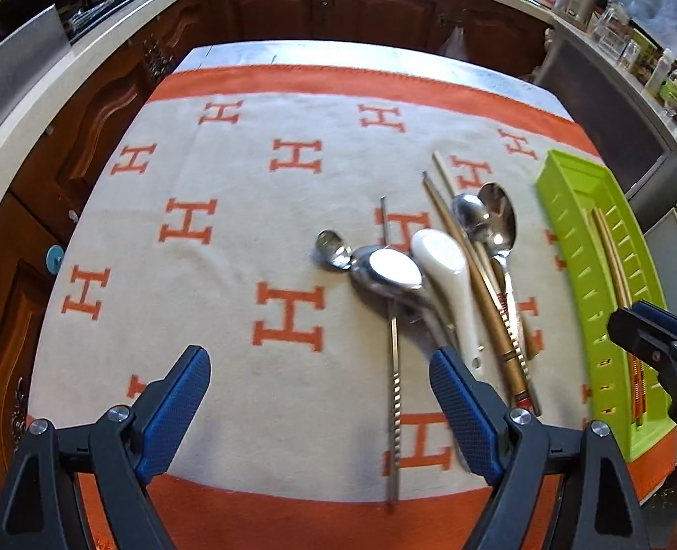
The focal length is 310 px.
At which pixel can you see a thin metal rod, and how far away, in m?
(395, 370), 0.193 m

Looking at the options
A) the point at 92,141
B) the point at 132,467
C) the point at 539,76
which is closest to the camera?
the point at 132,467

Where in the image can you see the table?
(297, 52)

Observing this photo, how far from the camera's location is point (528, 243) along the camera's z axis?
0.249 m

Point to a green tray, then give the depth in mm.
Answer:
(567,207), 234 mm

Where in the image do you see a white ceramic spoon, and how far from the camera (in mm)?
[445, 273], 206 mm

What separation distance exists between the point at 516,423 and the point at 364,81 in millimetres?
389

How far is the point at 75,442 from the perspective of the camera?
2.08 inches

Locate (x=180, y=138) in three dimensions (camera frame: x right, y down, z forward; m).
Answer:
(-0.162, -0.141, 0.273)

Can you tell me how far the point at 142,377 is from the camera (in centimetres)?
17.4

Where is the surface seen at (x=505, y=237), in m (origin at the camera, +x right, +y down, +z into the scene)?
(0.139, -0.030, 0.232)

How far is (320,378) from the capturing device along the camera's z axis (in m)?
0.188

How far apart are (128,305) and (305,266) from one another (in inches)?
5.42

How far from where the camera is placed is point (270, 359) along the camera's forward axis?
7.52 inches

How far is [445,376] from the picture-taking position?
103 mm

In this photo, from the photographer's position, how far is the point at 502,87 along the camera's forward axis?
15.40 inches

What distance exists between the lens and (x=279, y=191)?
0.816 ft

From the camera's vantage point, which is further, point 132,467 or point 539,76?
point 539,76

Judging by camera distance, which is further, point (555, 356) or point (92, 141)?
point (92, 141)

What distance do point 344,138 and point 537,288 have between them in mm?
224

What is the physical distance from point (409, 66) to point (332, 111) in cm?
19.0
